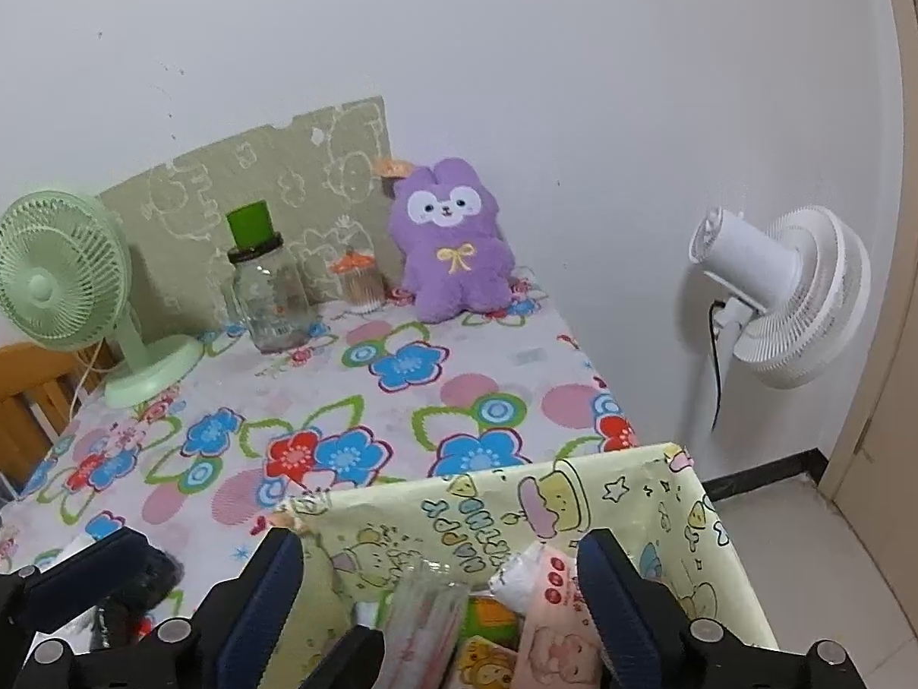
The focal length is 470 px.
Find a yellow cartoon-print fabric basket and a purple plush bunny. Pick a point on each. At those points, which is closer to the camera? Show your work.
Yellow cartoon-print fabric basket: at (595, 501), depth ≈ 21.3 cm
Purple plush bunny: at (449, 236), depth ≈ 52.8 cm
Comparison: 21.3 < 52.8
Answer: yellow cartoon-print fabric basket
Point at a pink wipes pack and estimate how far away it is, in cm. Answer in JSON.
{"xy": [557, 661], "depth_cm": 17.4}
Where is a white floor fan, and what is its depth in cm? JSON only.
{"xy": [777, 296], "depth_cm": 51.7}
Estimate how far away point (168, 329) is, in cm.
68.4
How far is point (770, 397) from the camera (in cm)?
90.1
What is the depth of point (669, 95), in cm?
52.2
